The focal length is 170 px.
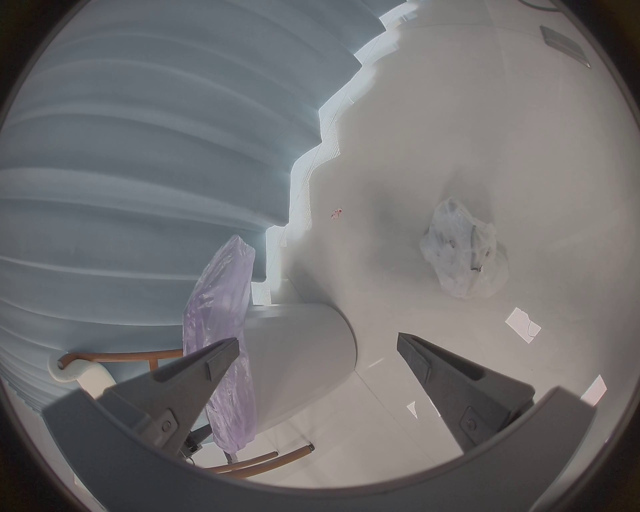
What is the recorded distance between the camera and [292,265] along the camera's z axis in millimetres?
482

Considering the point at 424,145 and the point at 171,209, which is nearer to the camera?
the point at 424,145

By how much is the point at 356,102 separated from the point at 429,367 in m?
0.526

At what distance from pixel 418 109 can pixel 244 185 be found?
39.6cm

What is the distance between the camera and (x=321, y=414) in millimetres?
341

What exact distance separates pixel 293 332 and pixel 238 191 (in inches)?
12.36

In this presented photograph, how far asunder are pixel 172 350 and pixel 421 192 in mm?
796

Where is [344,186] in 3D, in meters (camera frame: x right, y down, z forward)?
(0.057, -0.151, 0.360)

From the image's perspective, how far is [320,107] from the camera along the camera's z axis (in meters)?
0.385

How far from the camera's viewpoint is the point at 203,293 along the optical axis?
5.22 inches

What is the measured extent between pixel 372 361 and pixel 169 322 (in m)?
0.553

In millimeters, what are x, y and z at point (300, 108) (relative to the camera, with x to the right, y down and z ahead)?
(-44, -354, 338)

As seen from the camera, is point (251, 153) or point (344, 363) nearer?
point (344, 363)

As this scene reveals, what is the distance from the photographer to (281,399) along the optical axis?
17.0 cm

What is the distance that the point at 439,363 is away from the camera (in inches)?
2.19

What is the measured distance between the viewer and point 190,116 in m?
0.246

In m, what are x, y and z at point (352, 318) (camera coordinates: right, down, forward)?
(0.065, 0.121, 0.321)

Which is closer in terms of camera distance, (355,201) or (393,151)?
(393,151)

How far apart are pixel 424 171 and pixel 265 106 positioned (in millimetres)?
321

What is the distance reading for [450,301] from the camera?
0.641ft

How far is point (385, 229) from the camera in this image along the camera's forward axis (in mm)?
284

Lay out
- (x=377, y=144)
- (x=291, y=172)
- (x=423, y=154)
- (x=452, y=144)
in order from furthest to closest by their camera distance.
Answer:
(x=291, y=172) → (x=377, y=144) → (x=423, y=154) → (x=452, y=144)

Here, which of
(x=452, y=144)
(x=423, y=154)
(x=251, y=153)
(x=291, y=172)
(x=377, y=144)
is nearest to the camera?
(x=452, y=144)
